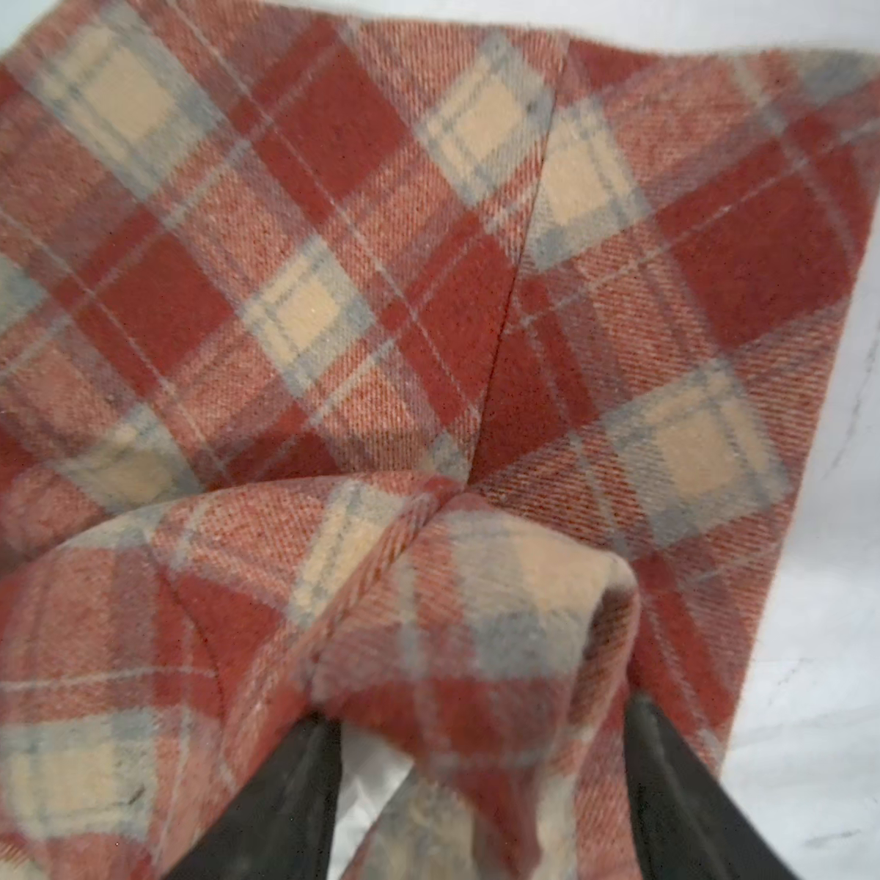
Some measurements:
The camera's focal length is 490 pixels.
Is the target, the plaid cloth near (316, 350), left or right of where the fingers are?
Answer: left
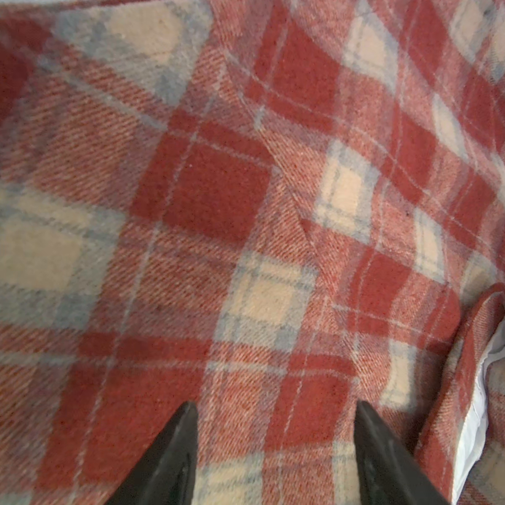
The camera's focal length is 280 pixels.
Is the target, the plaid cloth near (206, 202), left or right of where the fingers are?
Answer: left
